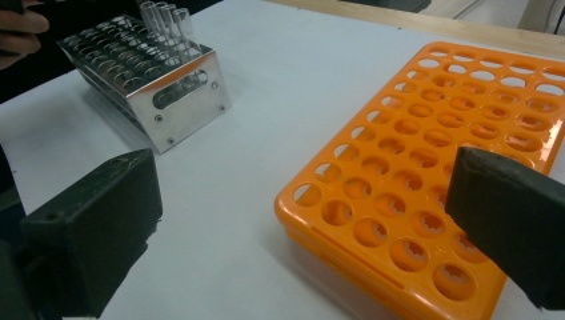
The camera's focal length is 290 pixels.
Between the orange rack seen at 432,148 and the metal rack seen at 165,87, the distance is 24.1 cm.
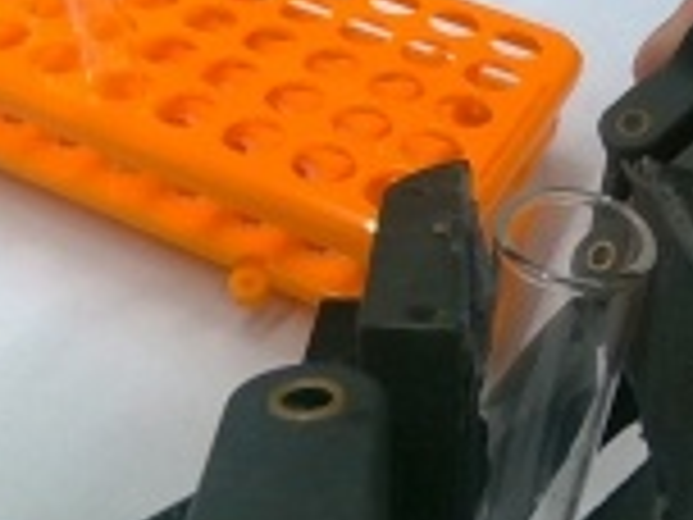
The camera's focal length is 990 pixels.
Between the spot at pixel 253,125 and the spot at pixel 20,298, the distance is 8.5 cm.
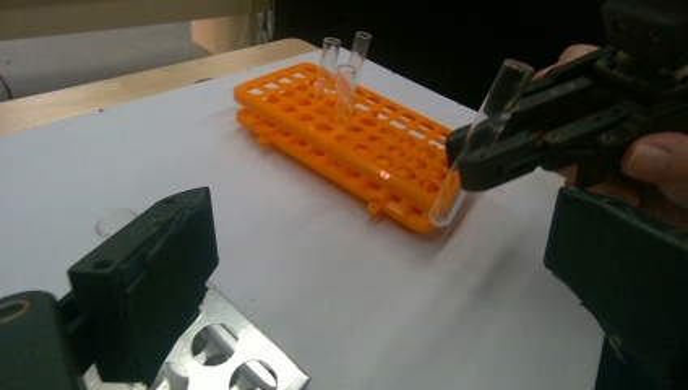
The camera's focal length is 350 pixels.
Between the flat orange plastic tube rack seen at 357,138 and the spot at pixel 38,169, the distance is 27.8 cm.
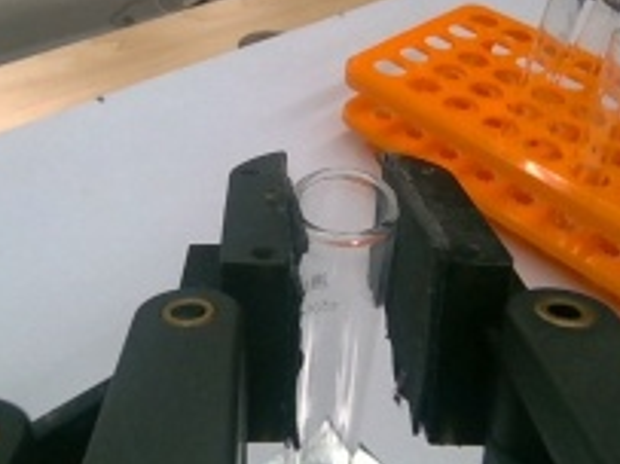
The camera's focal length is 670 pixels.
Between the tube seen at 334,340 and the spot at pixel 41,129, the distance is 31.0 cm.
